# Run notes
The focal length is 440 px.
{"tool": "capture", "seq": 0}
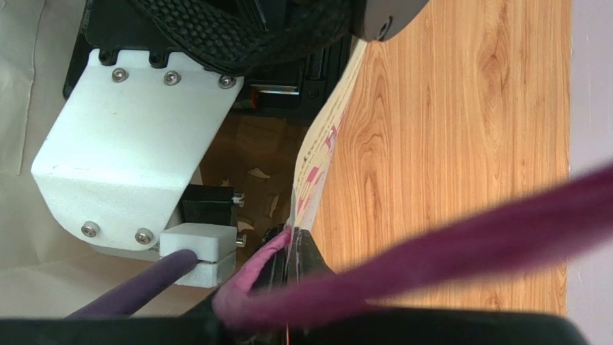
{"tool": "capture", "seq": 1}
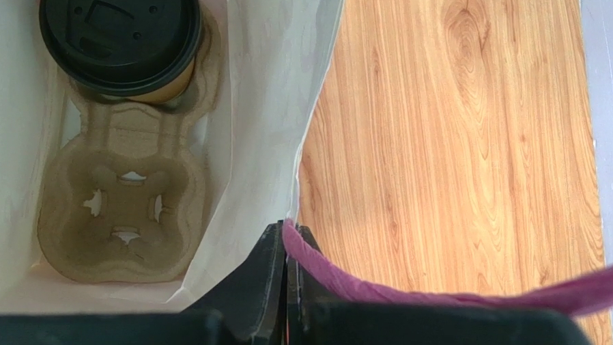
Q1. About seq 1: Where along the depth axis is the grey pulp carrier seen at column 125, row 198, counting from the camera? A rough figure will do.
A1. 320 millimetres

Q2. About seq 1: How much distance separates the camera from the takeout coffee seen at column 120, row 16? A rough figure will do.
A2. 243 millimetres

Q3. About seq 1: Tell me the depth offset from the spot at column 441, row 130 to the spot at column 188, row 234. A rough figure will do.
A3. -120 millimetres

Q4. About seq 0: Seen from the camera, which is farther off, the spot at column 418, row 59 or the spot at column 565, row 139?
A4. The spot at column 565, row 139

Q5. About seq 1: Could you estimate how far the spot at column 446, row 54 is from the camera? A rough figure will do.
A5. 444 millimetres

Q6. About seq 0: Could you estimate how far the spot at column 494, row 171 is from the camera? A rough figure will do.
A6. 561 millimetres

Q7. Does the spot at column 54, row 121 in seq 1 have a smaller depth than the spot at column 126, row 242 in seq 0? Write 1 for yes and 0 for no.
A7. 0

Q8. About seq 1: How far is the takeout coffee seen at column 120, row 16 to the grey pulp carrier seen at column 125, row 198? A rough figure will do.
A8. 135 millimetres

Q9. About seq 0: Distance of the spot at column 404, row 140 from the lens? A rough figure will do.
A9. 489 millimetres

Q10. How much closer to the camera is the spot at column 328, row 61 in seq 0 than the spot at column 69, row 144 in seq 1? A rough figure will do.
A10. 137 millimetres

